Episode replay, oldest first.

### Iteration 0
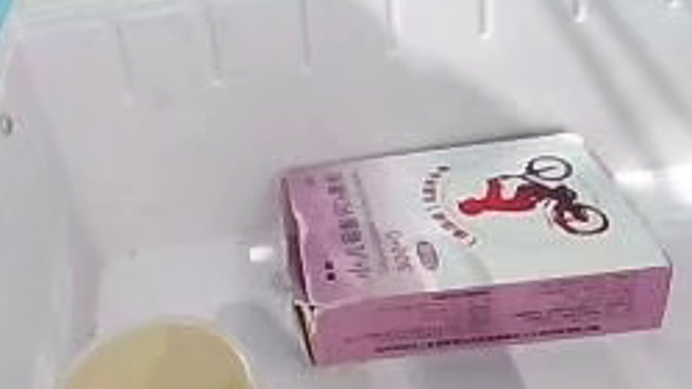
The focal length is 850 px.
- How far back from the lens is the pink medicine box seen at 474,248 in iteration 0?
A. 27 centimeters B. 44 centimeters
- A

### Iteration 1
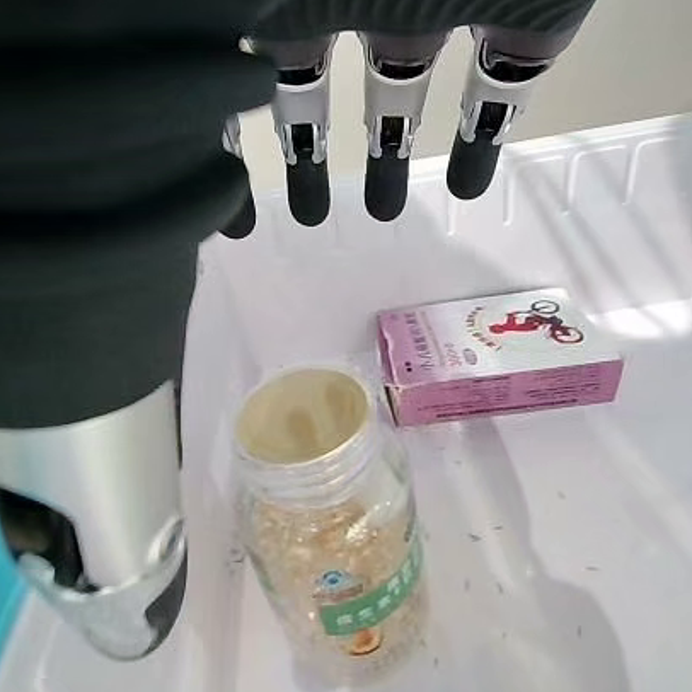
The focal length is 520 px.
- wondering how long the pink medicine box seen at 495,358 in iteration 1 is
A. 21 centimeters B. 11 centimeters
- B
